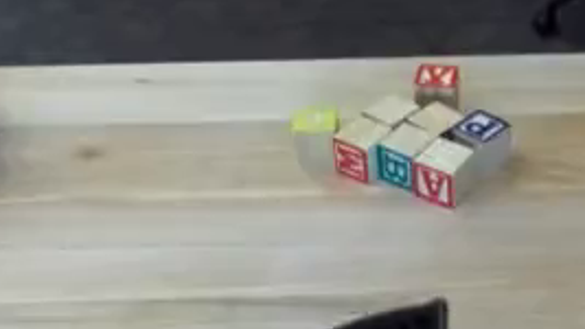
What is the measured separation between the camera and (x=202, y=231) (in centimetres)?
53.5

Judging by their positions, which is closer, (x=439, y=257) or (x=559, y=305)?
(x=559, y=305)

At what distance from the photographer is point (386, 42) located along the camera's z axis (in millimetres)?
2508

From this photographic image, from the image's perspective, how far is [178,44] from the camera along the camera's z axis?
8.708 feet

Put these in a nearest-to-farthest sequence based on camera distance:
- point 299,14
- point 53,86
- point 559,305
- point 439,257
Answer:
point 559,305
point 439,257
point 53,86
point 299,14

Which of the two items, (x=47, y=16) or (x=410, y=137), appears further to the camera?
(x=47, y=16)

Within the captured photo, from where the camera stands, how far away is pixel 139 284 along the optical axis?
0.504 metres

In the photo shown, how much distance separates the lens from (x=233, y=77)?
68.3cm

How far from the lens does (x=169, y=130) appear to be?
2.077ft

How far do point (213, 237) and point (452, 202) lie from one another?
0.510ft

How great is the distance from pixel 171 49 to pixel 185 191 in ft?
6.932

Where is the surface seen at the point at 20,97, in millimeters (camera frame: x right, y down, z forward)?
(-209, -50, 698)

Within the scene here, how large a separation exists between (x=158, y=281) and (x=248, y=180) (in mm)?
103

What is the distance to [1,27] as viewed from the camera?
2888mm

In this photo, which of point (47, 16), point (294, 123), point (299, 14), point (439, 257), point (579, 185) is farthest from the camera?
point (47, 16)

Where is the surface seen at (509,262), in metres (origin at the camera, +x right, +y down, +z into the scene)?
(0.131, 0.058, 0.470)

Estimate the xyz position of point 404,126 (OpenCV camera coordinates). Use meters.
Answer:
(0.076, -0.026, 0.547)

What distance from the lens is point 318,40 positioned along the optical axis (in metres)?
2.573

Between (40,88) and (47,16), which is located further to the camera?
(47,16)

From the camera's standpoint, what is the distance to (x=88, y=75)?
28.13 inches

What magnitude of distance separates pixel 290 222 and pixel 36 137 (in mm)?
226

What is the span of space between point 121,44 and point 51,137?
2.107 m

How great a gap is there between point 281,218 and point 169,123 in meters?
0.150
